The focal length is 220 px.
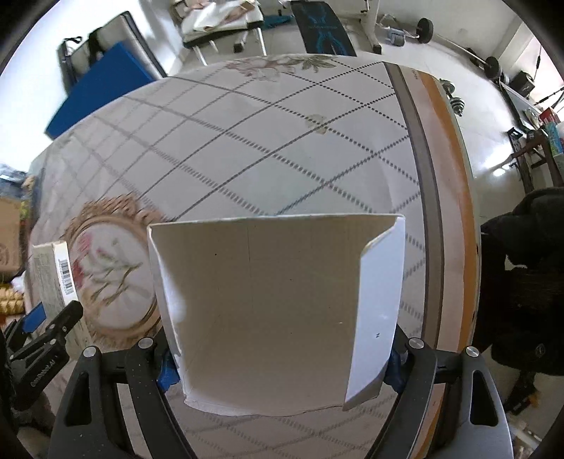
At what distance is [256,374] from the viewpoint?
8.5 centimetres

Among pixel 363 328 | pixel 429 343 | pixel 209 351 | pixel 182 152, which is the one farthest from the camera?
pixel 182 152

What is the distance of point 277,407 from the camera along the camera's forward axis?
0.233 ft

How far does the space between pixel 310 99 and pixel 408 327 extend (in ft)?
0.864

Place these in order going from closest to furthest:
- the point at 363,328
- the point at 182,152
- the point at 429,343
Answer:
the point at 363,328 < the point at 429,343 < the point at 182,152

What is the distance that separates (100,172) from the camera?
9.50 inches

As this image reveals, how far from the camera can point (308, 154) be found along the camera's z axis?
0.203 metres

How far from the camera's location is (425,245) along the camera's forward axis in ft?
0.589

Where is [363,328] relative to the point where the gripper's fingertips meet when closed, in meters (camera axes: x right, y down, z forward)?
(0.027, -0.007, -0.066)

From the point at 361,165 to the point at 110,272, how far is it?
32.2cm

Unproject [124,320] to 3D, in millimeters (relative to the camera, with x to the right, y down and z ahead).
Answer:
(-194, 101, 210)

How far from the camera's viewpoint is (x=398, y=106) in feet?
0.645

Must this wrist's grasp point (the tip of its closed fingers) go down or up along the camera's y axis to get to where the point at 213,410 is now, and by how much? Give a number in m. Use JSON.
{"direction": "down", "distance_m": 0.037}

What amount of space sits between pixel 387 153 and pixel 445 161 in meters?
0.079

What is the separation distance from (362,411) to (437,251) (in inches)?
7.33

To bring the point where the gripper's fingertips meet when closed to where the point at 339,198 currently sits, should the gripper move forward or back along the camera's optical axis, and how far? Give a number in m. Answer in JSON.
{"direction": "forward", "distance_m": 0.066}

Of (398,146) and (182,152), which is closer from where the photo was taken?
(398,146)

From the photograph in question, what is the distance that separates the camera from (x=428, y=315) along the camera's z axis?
0.563 ft

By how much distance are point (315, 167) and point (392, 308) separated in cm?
16.6

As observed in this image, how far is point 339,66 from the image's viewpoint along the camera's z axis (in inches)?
8.32

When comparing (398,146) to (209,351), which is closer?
(209,351)

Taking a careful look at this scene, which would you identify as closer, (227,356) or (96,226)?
(227,356)

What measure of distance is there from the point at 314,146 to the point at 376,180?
7.0 centimetres

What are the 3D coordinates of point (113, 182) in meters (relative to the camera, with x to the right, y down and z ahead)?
(-0.231, -0.080, 0.234)

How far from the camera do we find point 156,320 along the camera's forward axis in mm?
204

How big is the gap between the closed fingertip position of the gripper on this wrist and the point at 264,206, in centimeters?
10.1

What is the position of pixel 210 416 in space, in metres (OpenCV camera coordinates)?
(-0.080, 0.206, 0.185)
